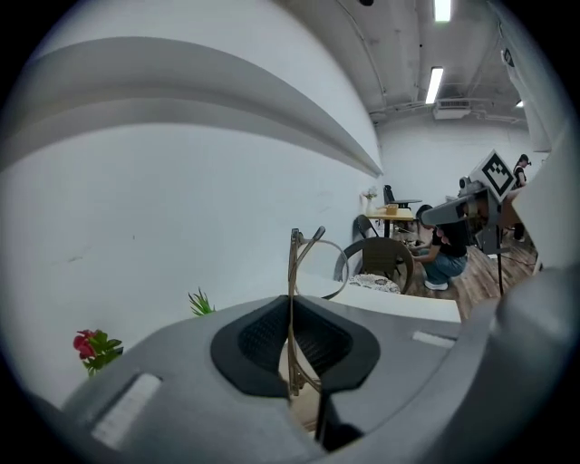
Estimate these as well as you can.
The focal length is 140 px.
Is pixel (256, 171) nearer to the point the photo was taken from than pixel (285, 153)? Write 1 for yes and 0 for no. 1
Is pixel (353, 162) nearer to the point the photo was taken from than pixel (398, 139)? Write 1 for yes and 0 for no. 1
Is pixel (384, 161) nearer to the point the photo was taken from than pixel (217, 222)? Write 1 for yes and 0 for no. 0
